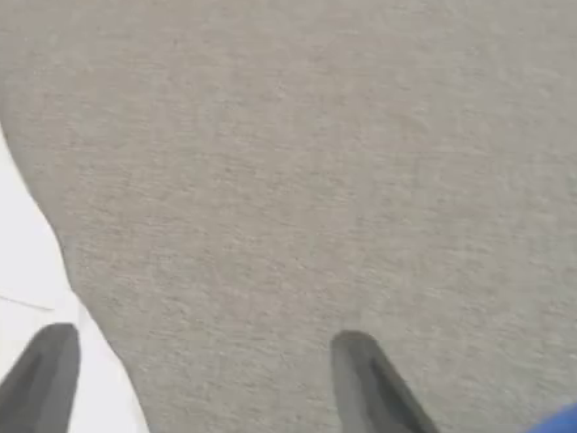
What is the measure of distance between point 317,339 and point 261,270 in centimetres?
3.7

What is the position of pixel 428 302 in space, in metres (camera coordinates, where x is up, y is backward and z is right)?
(-0.034, -0.258, 0.053)

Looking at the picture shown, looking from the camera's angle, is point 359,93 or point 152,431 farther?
point 359,93

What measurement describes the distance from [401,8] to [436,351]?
18.5cm

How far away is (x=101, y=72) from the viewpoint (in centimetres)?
32.9

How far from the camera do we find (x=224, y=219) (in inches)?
10.96

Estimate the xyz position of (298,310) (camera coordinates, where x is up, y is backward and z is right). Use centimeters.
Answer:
(-3.7, -25.5, 0.4)

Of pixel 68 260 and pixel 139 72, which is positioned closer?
pixel 68 260

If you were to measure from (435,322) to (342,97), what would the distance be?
0.386ft

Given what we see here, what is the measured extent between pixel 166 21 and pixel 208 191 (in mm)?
116

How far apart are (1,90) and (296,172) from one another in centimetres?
16.1

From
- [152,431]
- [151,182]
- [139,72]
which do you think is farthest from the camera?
[139,72]

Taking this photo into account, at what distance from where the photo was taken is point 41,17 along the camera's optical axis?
357 mm

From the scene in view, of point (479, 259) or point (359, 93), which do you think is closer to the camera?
point (479, 259)

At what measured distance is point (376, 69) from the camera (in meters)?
0.325

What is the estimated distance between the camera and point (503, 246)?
27.2 cm

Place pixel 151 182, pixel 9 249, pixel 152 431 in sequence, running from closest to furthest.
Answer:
pixel 152 431 → pixel 9 249 → pixel 151 182

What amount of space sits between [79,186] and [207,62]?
0.093 m

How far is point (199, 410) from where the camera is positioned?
23.4 centimetres

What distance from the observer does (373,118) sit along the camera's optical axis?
308 mm

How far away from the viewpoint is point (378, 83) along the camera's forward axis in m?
0.320

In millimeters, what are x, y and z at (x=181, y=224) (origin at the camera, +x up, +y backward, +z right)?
(-3, -277, -46)

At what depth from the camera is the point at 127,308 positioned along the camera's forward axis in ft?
0.837
